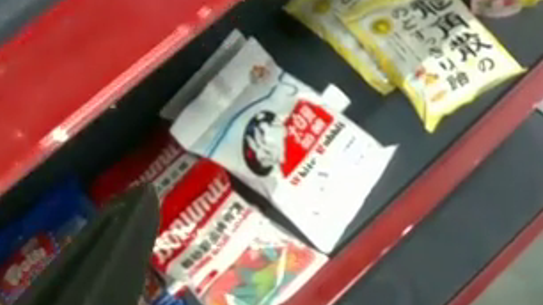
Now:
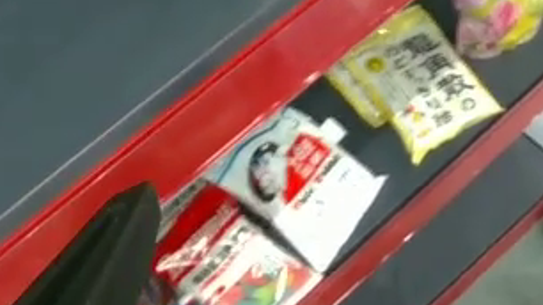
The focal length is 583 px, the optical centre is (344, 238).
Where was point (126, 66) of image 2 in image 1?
out of view
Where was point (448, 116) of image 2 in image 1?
[464, 77]
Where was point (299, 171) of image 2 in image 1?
[299, 140]
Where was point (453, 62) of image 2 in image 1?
[467, 21]
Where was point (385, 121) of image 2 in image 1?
[395, 87]
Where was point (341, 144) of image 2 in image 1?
[345, 112]
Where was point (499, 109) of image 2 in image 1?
[521, 69]
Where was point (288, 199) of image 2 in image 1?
[287, 172]
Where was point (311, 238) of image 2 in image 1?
[314, 215]
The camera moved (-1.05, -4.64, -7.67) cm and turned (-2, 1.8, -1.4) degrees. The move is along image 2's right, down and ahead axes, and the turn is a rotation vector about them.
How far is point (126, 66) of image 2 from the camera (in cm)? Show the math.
Match in image 1: out of view, so can't triangulate
Depth by eye: about 30.0 cm
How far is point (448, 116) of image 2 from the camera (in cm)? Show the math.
Match in image 1: (464, 77)
Lens distortion: small
With the camera's turn undone = (464, 77) rotated by (2, -1.8, 1.4) degrees = (450, 59)
Shift in y = 59 - 116 = -57 px
Pixels from centre = 59 - 238 = -179 px
Depth = (focal length * move down - pixels from centre * move ahead) / shift = (583 * (-4.64) - (-179) * (-7.67)) / (-57) = (-2705.12 - 1372.93) / (-57) = -4078.05 / (-57) = 71.5 cm
